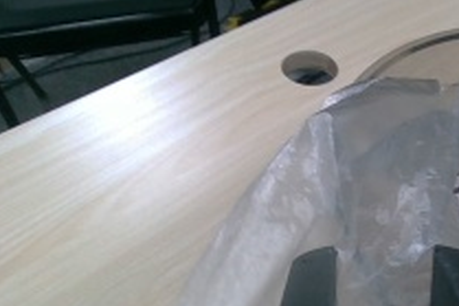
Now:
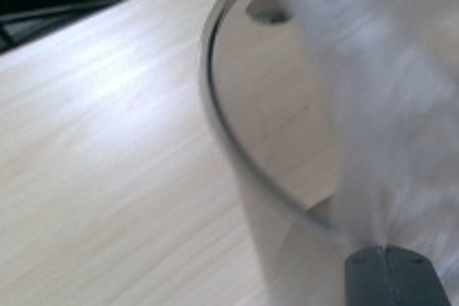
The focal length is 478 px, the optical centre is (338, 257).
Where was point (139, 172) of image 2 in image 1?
[190, 239]
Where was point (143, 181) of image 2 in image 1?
[195, 249]
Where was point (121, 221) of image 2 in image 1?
[174, 292]
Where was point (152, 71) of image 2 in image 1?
[199, 131]
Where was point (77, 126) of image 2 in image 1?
[125, 189]
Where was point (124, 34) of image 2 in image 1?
[168, 91]
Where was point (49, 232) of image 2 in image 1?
[99, 304]
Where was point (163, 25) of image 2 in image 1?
[208, 82]
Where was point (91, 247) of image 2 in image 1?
out of view
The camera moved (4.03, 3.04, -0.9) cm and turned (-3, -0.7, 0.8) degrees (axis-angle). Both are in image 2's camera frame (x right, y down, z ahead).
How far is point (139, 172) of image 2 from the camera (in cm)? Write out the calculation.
Match in image 1: (190, 239)
Lens distortion: small
Corrected for the turn = (190, 239) rotated by (3, 0.7, -0.8) degrees = (195, 216)
Disparity in x = 195 - 139 = 56 px
Pixels from centre = 195 - 338 = -143 px
Depth = (focal length * move right - pixels from centre * move ahead) / disparity = (478 * 4.03 - (-143) * (-0.9)) / 56 = (1926.34 - 128.7) / 56 = 1797.64 / 56 = 32.1 cm
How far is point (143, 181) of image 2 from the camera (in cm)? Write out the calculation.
Match in image 1: (195, 249)
Lens distortion: small
Corrected for the turn = (195, 249) rotated by (3, 0.7, -0.8) degrees = (201, 226)
Disparity in x = 201 - 143 = 58 px
Pixels from centre = 201 - 338 = -137 px
Depth = (focal length * move right - pixels from centre * move ahead) / disparity = (478 * 4.03 - (-137) * (-0.9)) / 58 = (1926.34 - 123.3) / 58 = 1803.04 / 58 = 31.1 cm
